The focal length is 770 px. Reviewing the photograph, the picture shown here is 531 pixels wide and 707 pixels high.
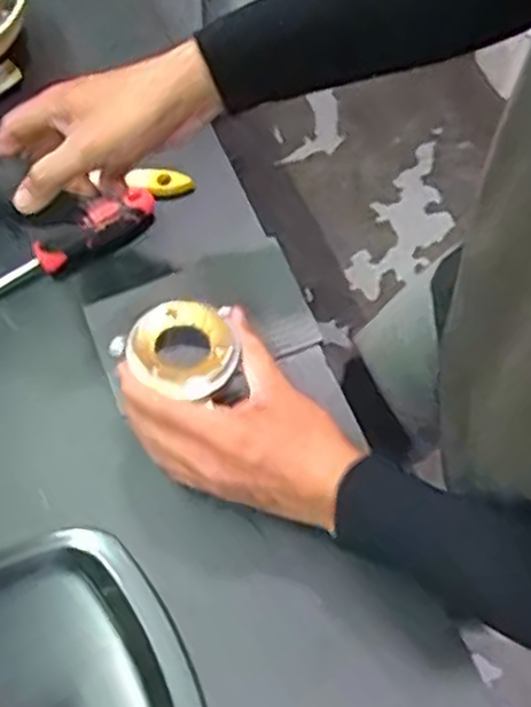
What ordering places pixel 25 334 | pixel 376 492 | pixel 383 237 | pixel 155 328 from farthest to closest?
pixel 383 237
pixel 25 334
pixel 155 328
pixel 376 492

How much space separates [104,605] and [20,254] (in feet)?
0.940

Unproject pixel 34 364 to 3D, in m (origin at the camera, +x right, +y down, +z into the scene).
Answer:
(-0.191, 0.010, 0.622)

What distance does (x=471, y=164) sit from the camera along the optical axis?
1.809m

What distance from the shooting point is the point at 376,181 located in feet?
5.877

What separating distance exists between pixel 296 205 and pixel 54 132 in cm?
135.9

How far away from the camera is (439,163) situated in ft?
5.969

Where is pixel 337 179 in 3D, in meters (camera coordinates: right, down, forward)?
(0.163, -0.398, 1.788)

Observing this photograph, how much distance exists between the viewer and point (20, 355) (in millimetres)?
615

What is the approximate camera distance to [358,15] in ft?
1.567

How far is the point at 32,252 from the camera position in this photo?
2.024 ft

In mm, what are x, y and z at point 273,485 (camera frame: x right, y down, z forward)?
(4, 82, 471)

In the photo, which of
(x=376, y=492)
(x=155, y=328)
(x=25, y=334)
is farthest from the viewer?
(x=25, y=334)

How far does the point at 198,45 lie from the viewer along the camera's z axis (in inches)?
18.17

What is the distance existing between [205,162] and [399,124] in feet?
4.266

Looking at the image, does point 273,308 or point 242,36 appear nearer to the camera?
point 242,36

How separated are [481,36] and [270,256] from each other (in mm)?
222

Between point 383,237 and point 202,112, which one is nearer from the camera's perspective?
point 202,112

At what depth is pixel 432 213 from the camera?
1.768 meters

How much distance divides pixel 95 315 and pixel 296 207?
1300 mm

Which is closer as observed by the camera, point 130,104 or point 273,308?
point 130,104

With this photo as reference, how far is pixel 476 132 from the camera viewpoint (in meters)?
1.842

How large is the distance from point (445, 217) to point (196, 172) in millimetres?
1206
